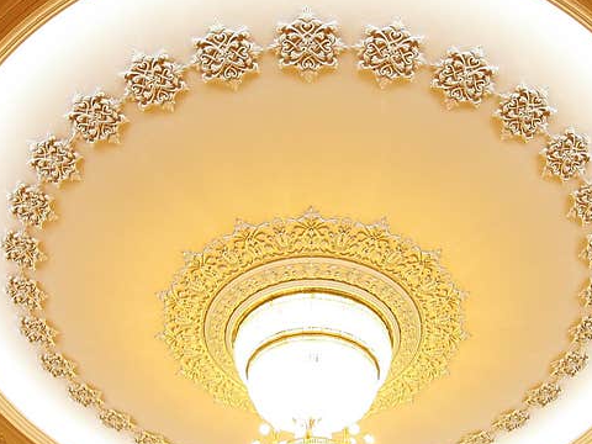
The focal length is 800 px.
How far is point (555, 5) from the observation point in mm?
4468

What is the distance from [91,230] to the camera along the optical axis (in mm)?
5739

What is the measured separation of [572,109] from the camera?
5.17m

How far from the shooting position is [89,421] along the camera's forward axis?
708cm

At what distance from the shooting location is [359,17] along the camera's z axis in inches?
190

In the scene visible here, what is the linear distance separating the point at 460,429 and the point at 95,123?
14.0 feet

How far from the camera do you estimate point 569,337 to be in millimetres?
6410

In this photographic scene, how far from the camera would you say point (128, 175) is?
547cm

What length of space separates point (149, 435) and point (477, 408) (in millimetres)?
2975

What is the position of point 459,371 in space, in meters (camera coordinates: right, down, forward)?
(1.38, 1.26, 6.70)

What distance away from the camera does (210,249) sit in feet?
19.2

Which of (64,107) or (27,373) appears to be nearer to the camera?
(64,107)

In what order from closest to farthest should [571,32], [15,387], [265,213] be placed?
1. [571,32]
2. [265,213]
3. [15,387]

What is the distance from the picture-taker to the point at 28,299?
20.2ft

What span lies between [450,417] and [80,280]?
3.47m

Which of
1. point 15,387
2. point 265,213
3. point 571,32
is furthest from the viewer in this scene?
point 15,387

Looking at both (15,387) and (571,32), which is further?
(15,387)

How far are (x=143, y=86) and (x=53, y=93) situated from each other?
578 mm

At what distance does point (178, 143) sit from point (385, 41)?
1494mm

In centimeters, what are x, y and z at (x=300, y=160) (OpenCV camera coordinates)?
(3, -41, 544)

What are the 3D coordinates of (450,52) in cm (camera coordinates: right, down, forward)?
(94, -103, 495)

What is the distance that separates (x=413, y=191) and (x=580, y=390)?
8.64ft

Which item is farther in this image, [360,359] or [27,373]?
[27,373]
